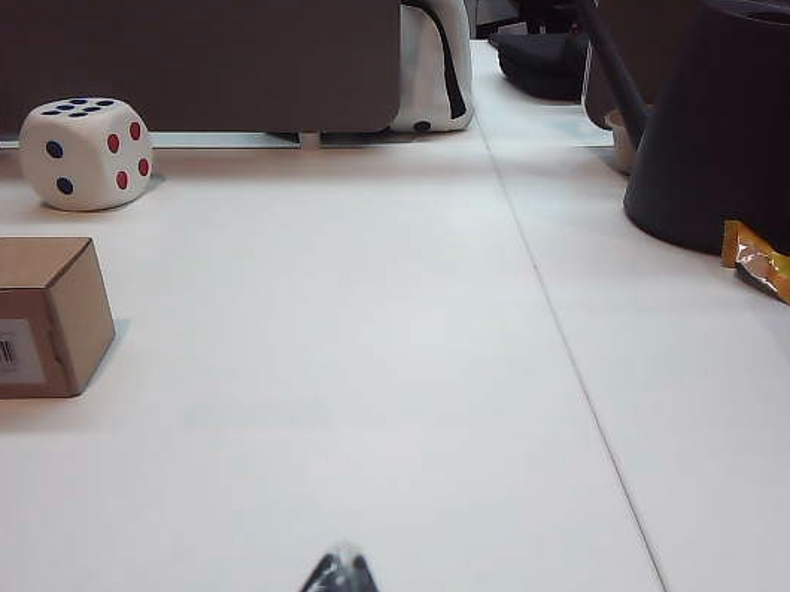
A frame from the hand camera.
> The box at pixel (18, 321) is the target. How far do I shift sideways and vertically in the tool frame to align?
left: 7.6 inches, then down: 4.4 inches
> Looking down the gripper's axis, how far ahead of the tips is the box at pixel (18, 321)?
8.7 inches
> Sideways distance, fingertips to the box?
left: 7.6 inches
